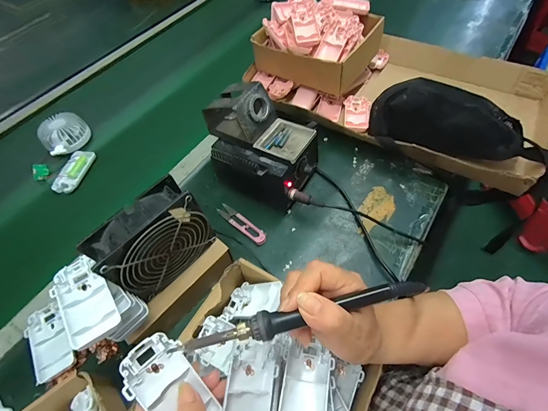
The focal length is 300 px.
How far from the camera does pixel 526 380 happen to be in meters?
0.217

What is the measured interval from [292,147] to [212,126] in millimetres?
135

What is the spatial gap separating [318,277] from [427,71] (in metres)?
0.619

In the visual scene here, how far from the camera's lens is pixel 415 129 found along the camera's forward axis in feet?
1.592

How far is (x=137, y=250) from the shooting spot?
30.9cm

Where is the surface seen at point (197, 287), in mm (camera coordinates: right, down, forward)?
(-109, 116, 423)

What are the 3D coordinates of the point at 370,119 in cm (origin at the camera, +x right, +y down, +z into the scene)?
(18.4, -16.4, 56.7)

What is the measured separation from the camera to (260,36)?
611mm

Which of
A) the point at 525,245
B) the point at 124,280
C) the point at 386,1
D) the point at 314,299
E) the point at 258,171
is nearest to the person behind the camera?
the point at 314,299

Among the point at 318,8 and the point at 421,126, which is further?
the point at 318,8

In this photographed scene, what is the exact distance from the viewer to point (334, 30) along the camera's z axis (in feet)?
1.832

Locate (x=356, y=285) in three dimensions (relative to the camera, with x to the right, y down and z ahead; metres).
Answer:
(0.069, 0.066, 0.248)

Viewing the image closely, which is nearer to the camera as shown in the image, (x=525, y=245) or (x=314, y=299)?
(x=314, y=299)

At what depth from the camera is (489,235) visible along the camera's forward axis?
1.153 m

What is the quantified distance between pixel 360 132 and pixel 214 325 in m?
0.433

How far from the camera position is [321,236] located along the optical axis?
469mm

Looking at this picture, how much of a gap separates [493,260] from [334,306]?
1.280 m

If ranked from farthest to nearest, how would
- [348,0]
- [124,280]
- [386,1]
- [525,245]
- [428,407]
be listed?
[525,245] → [386,1] → [348,0] → [124,280] → [428,407]

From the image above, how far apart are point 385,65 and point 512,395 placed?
659 mm

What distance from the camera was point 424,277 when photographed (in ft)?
4.250

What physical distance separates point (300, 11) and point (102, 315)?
60.2 cm

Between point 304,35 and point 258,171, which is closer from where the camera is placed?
point 258,171

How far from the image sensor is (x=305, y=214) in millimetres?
497
